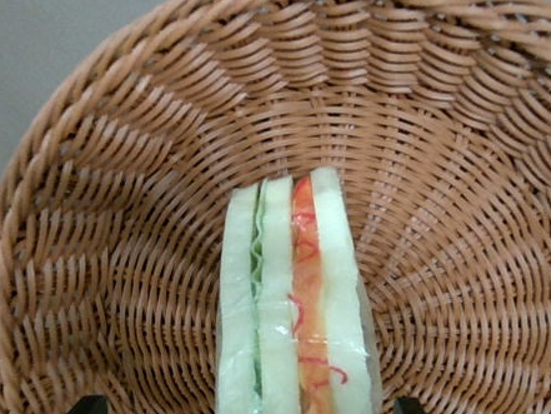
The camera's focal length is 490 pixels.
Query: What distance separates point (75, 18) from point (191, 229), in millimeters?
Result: 112 mm
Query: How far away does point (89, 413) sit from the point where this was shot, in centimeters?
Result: 13.3 cm
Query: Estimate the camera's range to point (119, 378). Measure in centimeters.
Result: 24.1 cm
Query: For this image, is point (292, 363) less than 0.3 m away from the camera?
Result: Yes
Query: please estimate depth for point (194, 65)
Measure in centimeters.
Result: 19.2 cm
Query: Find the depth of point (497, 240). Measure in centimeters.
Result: 21.4 cm
